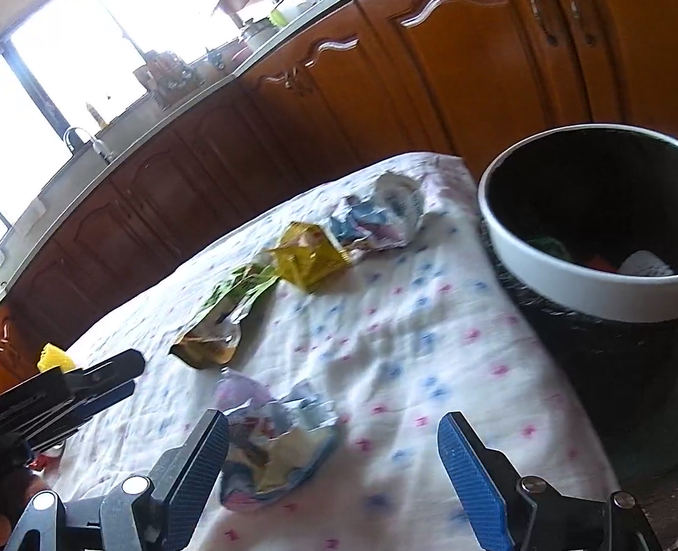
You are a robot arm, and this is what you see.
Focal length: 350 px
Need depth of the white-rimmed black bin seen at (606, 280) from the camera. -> ~5 inches
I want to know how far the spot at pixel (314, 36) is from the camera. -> ~33 inches
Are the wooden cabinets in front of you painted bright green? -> No, the cabinets are a reddish-brown wood color.
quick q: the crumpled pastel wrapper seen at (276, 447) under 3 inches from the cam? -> no
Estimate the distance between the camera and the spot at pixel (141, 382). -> ~13 inches
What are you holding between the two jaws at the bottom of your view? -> I'm not holding anything; the jaws are open, with a crumpled wrapper lying near the left one.
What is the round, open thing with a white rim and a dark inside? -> It is a bin with a few things inside it.
